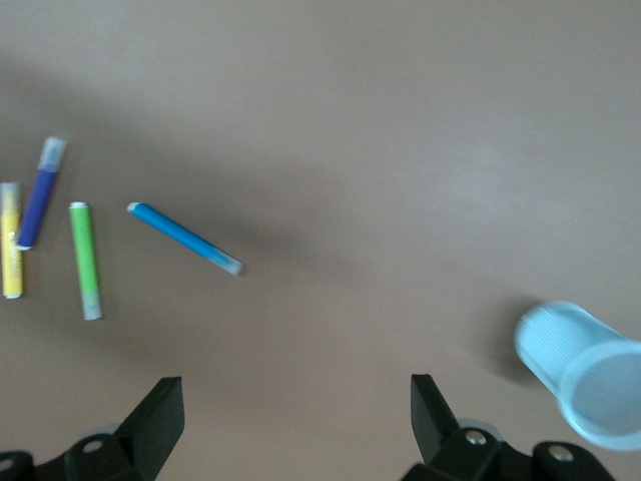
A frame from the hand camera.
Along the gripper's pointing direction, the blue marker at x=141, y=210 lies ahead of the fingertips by 24.8 cm.
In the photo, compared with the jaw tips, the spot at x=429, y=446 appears lower.
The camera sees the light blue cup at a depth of 30.0 cm.
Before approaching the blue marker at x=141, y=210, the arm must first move 17.5 cm to the left and 6.4 cm up.
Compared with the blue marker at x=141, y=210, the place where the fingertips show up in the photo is lower.
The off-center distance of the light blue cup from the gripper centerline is 21.8 cm to the right.
